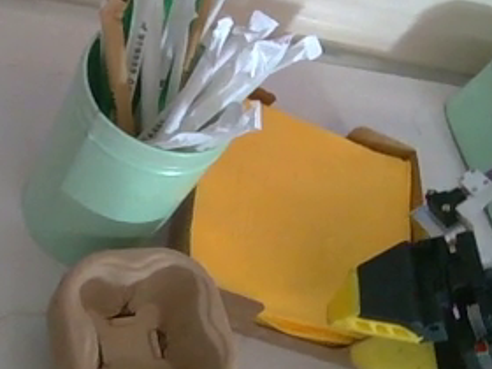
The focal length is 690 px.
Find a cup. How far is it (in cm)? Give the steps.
Pixel: (102, 188)
Edges: (51, 131), (164, 222)
Size in the image = √((164 − 51)² + (222 − 131)²) = 145 px
Actual size ≈ 9.7 cm
Distance from the camera = focal length × actual size ÷ size in the image = 690 × 9.7 ÷ 145 = 46.2 cm
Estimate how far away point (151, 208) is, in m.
0.445
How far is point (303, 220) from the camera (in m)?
0.562
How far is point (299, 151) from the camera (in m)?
0.595
